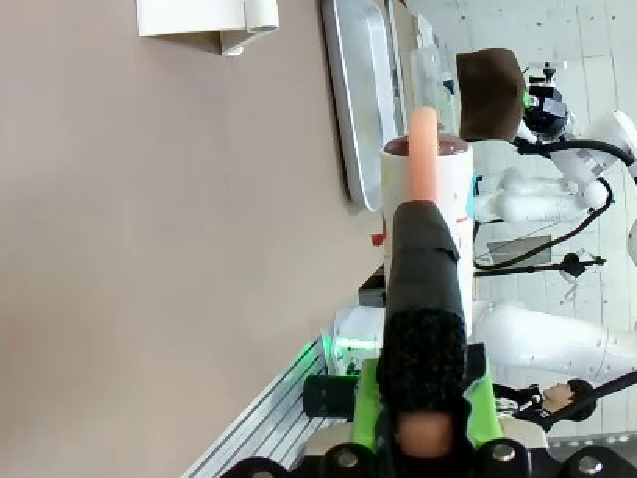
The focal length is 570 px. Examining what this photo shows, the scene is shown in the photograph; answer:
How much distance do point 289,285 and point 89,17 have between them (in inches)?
14.71

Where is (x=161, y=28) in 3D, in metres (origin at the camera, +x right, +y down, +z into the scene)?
(-0.123, -0.158, 0.404)

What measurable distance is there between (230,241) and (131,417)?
0.653ft

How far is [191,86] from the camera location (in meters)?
0.472

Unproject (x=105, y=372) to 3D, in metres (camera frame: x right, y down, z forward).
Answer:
(-0.142, 0.089, 0.353)

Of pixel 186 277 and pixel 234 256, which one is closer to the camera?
pixel 186 277

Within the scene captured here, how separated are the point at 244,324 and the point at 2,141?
30.5 cm

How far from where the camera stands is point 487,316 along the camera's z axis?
3.410 ft

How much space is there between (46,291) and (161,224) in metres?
0.129

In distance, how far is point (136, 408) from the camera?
378 millimetres

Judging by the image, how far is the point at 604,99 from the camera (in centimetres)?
331.3

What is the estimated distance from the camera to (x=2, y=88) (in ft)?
0.928

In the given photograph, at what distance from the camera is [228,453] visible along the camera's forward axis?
73.7cm

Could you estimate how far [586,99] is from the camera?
3.368 m

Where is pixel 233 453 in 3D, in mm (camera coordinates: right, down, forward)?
(-123, 300, 752)

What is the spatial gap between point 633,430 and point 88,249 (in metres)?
4.407

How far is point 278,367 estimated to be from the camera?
0.593m

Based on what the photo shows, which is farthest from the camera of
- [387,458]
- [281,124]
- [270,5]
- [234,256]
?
[281,124]

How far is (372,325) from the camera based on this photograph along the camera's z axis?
1101 millimetres

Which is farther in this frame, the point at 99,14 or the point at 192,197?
the point at 192,197

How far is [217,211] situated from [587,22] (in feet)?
11.749

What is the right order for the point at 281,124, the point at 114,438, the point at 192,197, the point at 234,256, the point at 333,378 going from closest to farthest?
the point at 114,438 < the point at 192,197 < the point at 234,256 < the point at 281,124 < the point at 333,378

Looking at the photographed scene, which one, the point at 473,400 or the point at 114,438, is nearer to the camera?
the point at 473,400
